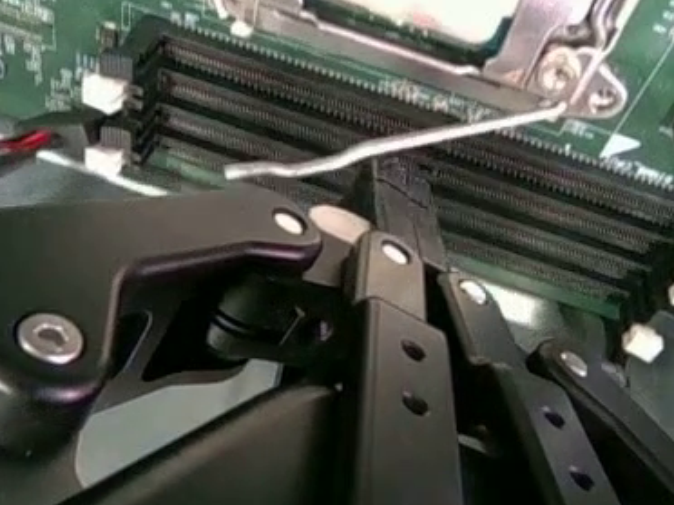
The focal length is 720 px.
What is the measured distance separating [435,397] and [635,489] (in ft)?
0.114

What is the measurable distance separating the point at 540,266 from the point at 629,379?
0.039 metres

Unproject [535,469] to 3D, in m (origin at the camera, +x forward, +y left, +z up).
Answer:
(0.085, -0.023, -0.026)

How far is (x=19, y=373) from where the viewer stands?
6.6 cm

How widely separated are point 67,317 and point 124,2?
0.113 meters

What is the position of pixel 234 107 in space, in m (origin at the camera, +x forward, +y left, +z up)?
(0.172, 0.025, 0.035)

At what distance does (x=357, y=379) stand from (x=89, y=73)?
0.131 m

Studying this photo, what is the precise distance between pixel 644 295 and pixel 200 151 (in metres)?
0.117

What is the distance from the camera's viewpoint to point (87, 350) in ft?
0.239

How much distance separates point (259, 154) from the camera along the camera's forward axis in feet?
0.600

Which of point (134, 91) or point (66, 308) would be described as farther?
point (134, 91)

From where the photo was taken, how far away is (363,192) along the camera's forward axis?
0.148 meters

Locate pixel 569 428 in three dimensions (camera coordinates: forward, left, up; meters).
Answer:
(0.095, -0.031, -0.023)

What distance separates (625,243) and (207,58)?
0.358 feet

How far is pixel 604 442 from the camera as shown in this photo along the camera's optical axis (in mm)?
106

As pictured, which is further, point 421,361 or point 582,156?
point 582,156

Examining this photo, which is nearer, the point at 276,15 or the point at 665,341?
the point at 276,15

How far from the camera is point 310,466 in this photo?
0.077 meters

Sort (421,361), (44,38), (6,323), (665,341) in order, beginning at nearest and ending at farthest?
(6,323)
(421,361)
(44,38)
(665,341)

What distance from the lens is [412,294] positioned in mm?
115

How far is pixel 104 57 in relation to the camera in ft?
0.503

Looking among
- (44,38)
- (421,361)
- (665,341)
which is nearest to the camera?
(421,361)

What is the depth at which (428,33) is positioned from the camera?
0.487ft
